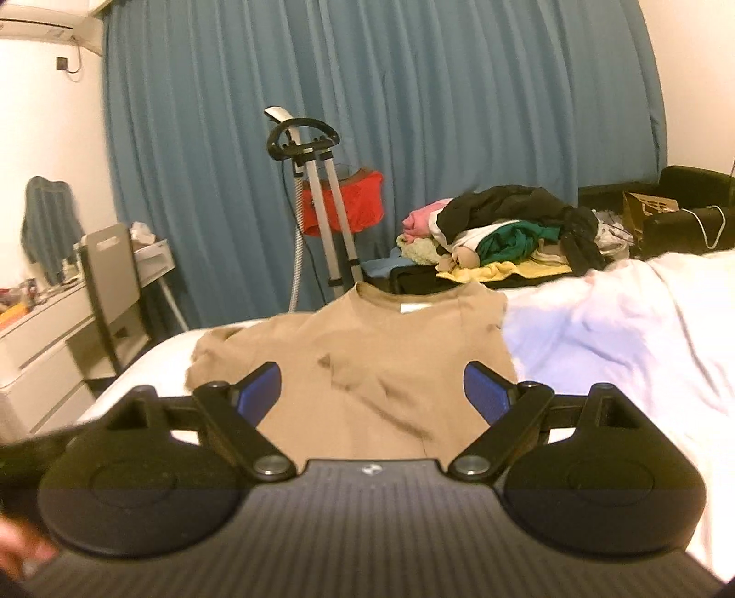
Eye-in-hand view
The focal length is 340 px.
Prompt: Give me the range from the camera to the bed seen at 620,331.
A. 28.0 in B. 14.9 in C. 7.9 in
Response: B

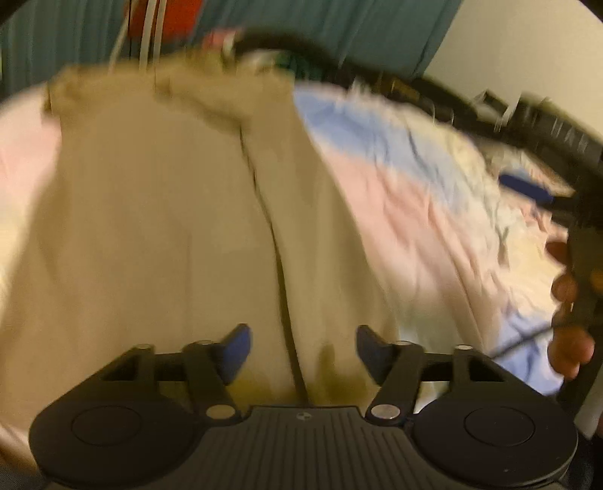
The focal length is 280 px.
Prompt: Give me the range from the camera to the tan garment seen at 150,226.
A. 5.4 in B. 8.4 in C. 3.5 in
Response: B

